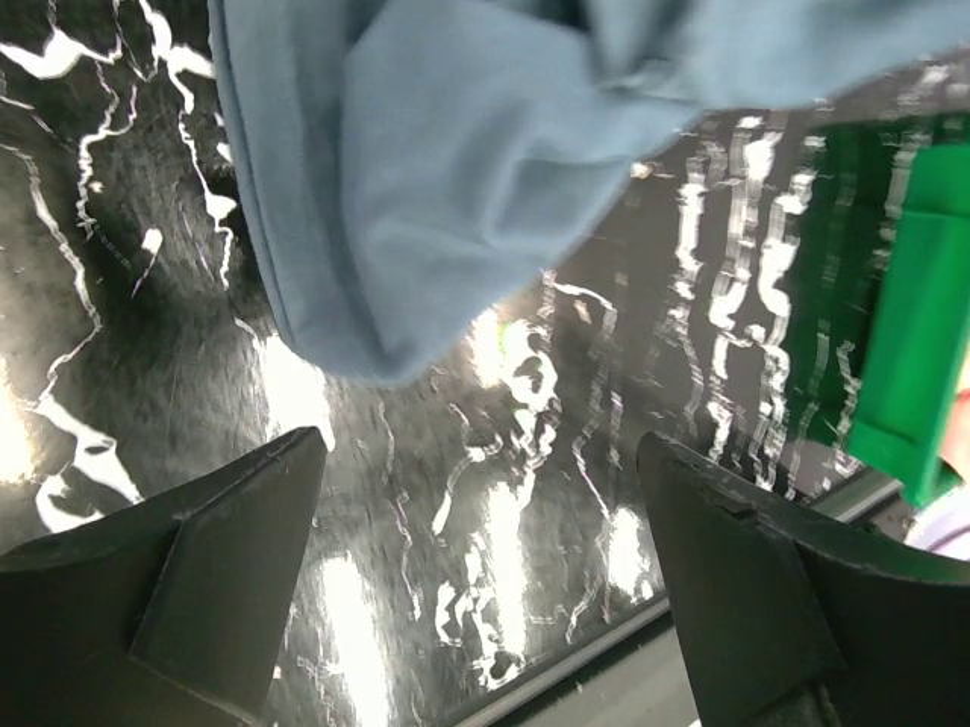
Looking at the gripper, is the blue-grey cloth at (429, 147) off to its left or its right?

left

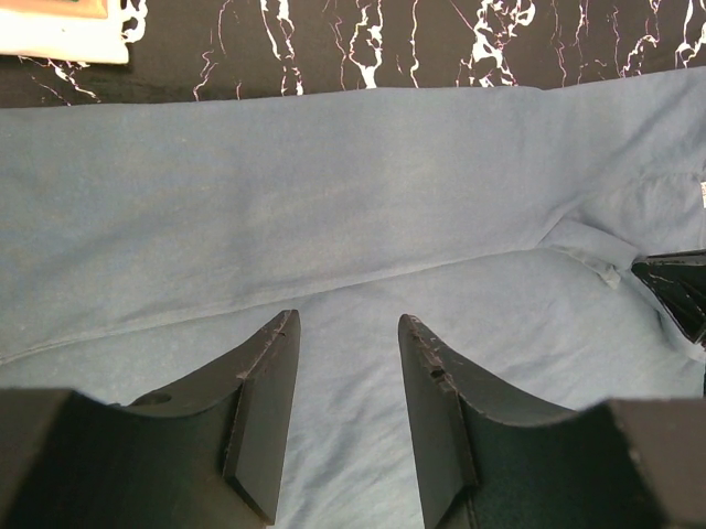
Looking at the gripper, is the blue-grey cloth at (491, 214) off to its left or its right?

right

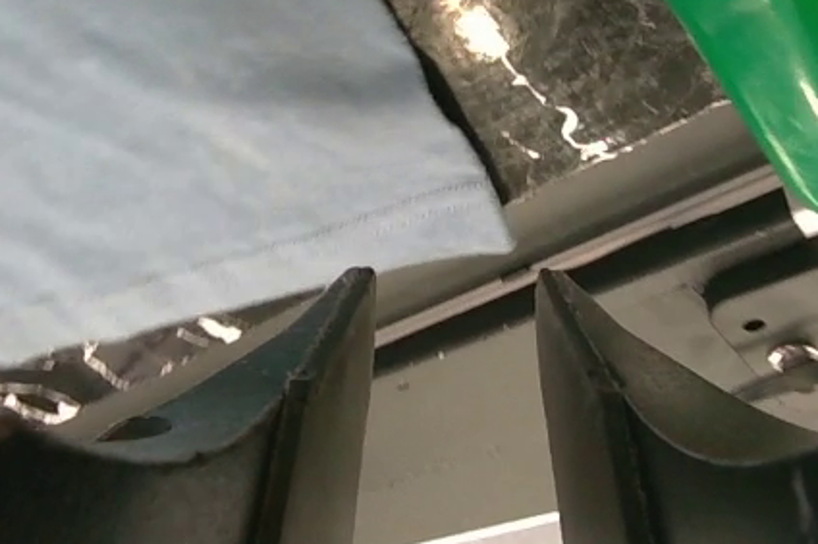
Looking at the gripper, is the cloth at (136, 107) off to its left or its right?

left

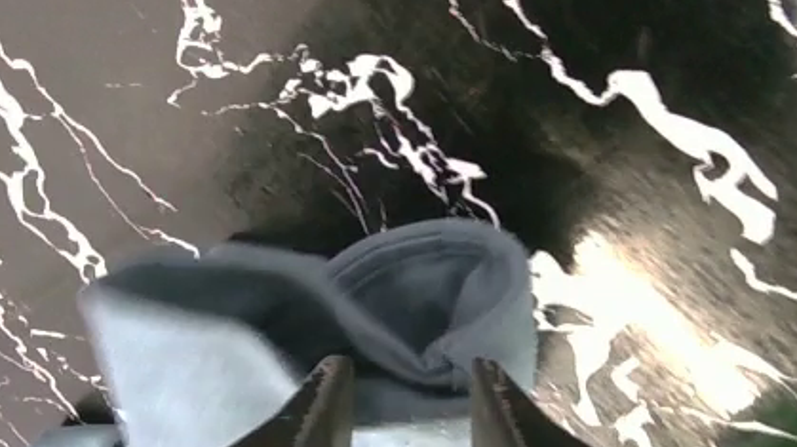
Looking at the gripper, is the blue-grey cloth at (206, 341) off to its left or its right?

left

